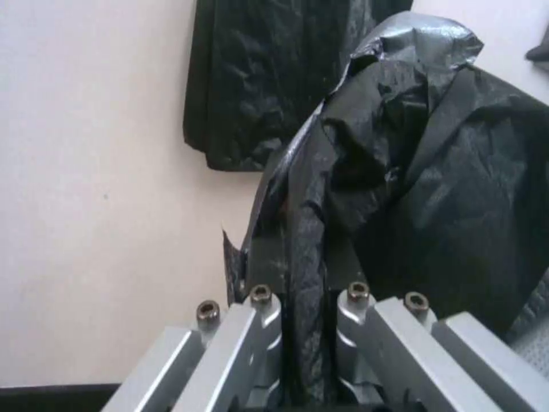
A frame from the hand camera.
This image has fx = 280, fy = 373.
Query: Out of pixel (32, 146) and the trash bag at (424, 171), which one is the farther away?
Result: Pixel (32, 146).
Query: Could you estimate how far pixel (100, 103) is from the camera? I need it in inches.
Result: 14.7 inches.
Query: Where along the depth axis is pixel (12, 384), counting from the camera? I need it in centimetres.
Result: 46.5 centimetres.
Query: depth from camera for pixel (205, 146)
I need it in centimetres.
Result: 39.6 centimetres.
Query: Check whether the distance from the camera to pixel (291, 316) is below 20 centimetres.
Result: Yes.
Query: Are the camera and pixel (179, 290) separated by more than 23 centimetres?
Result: Yes.
